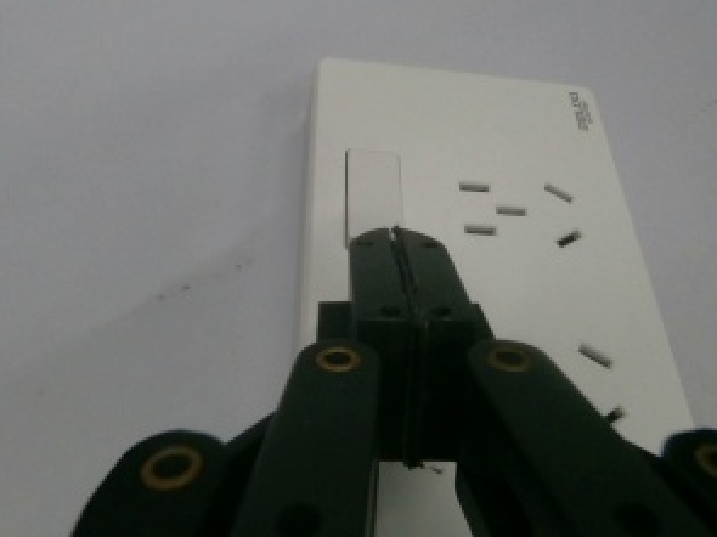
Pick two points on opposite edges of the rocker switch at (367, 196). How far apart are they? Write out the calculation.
Real span ≈ 1.4 cm
Edges: (346, 196), (402, 196)
Apparent span = 402 − 346 = 56 px
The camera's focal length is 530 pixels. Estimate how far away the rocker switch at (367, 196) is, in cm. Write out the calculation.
Depth = focal length × real span ÷ apparent span = 530 × 1.4 ÷ 56 = 13.2 cm
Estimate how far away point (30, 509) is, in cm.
10.9
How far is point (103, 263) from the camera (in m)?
0.138
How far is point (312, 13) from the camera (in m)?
0.196
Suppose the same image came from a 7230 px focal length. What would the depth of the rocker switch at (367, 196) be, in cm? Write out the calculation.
Depth = focal length × real span ÷ apparent span = 7230 × 1.4 ÷ 56 = 180.8 cm
